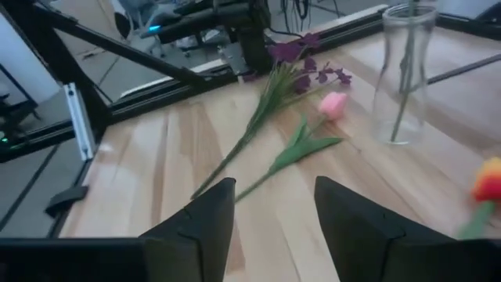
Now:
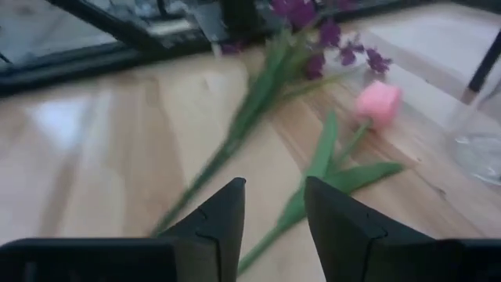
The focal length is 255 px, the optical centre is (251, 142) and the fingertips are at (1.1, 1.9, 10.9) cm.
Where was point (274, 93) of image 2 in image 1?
[274, 105]
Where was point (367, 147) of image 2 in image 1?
[325, 131]
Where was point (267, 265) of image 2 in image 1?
[263, 189]
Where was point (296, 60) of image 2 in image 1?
[287, 83]
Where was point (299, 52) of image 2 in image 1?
[288, 77]
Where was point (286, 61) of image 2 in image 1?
[280, 84]
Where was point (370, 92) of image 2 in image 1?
[327, 99]
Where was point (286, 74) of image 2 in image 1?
[281, 92]
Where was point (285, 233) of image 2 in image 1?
[273, 174]
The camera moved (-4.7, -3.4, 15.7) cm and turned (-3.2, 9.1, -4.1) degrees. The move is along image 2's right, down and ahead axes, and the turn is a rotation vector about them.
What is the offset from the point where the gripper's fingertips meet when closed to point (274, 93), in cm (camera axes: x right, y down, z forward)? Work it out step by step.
Same point in image 1: (274, 105)
Lens distortion: small
With the camera's turn undone = (274, 105) rotated by (3.2, -9.1, 4.1) degrees = (237, 91)
Disparity in x = 237 - 274 = -37 px
Pixels from centre = 237 - 251 = -14 px
Depth = (focal length * move right - pixels from centre * move ahead) / disparity = (255 * (-4.7) - (-14) * 15.7) / (-37) = (-1198.5 - (-219.8)) / (-37) = -978.7 / (-37) = 26.5 cm
Right of the camera = (x - centre x) * depth / focal length = (274 - 251) * 26.5 / 255 = 2.4 cm
Down from the camera = (y - centre y) * depth / focal length = (93 - 142) * 26.5 / 255 = -5.1 cm
Offset = (right, down, depth) - fingertips = (2.4, -5.1, 26.5) - (1.1, 1.9, 10.9) = (1.3, -7.0, 15.6) cm
Would the fingertips close on that exact spot? no
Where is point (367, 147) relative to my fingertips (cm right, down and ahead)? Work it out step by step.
Same point in image 1: (325, 131)
Lens distortion: small
With the camera's turn undone = (325, 131) rotated by (3.2, -9.1, 4.1) degrees = (284, 121)
Disparity in x = 284 - 367 = -83 px
Pixels from centre = 284 - 251 = 33 px
Depth = (focal length * move right - pixels from centre * move ahead) / disparity = (255 * (-4.7) - 33 * 15.7) / (-83) = (-1198.5 - 518.1) / (-83) = -1716.6 / (-83) = 20.7 cm
Right of the camera = (x - centre x) * depth / focal length = (367 - 251) * 20.7 / 255 = 9.4 cm
Down from the camera = (y - centre y) * depth / focal length = (147 - 142) * 20.7 / 255 = 0.4 cm
Offset = (right, down, depth) - fingertips = (9.4, 0.4, 20.7) - (1.1, 1.9, 10.9) = (8.3, -1.5, 9.8) cm
Would the fingertips close on that exact spot? no
